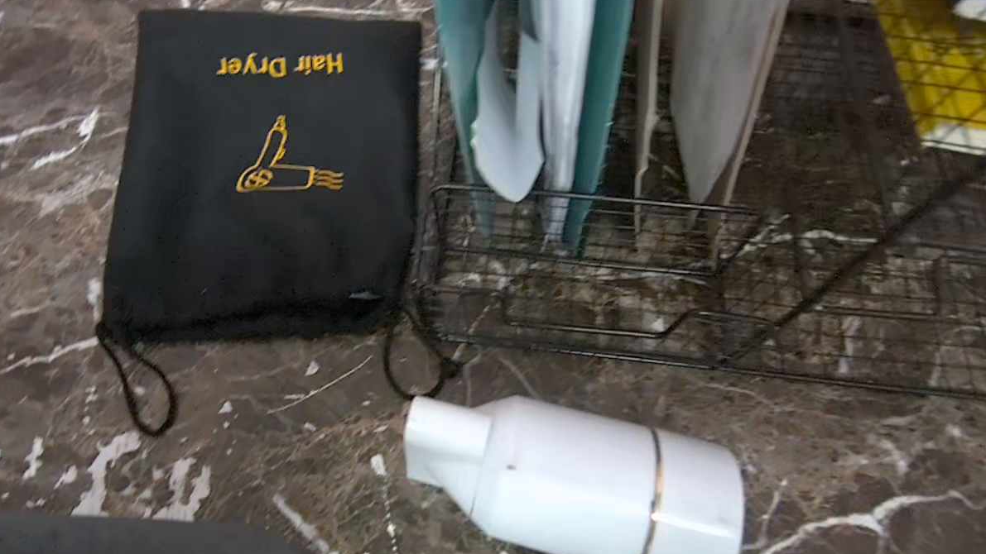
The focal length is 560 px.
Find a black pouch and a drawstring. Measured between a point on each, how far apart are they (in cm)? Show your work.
Black pouch: at (264, 207), depth ~ 37.3 cm
Drawstring: at (104, 331), depth ~ 33.7 cm
Offset in the image plane ~ 11.2 cm
Depth offset = 37.3 - 33.7 = 3.6 cm
Distance = sqrt(offset in the image plane**2 + depth offset**2) = sqrt(11.2**2 + 3.6**2) = 11.8 cm
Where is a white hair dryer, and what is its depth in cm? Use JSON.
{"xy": [607, 494], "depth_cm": 25.0}
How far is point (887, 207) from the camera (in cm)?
38.2
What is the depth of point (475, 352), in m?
0.345
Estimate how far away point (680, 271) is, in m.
0.358
